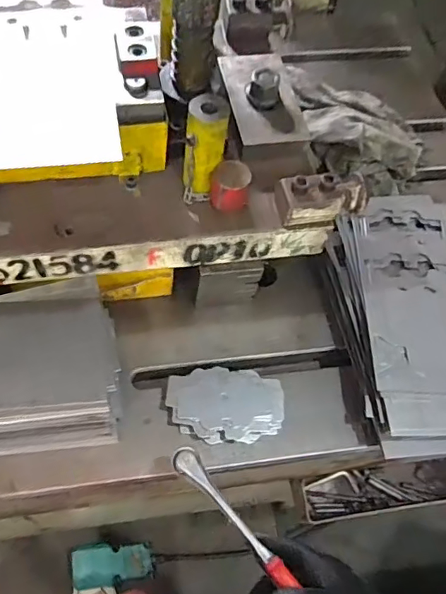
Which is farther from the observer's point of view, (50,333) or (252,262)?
(252,262)

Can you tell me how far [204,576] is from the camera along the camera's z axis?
1.227 meters

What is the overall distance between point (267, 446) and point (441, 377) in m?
0.208

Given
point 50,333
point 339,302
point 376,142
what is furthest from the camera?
point 376,142

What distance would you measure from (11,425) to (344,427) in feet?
1.238

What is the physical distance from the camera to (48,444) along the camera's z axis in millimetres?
516

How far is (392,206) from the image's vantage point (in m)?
0.681

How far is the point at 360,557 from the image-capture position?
1569 mm

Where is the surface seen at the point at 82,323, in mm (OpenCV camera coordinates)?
(-150, 29, 514)

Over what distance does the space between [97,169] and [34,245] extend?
0.113m

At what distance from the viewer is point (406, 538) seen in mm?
1571

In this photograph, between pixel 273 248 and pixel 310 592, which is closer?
pixel 310 592

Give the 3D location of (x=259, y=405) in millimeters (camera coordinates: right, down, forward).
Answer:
(41, 125, 559)

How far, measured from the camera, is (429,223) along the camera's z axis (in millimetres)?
679

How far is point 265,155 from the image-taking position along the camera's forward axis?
1.936 feet

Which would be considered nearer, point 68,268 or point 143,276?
point 68,268

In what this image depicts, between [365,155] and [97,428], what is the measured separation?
538mm

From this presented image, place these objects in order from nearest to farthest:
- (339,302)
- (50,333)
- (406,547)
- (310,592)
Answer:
(310,592)
(50,333)
(339,302)
(406,547)

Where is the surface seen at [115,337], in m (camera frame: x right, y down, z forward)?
(-0.129, 0.049, 0.577)

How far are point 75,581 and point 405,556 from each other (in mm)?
1067

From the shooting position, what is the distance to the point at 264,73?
614mm

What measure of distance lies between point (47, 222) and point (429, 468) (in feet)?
2.391

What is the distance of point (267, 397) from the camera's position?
570mm
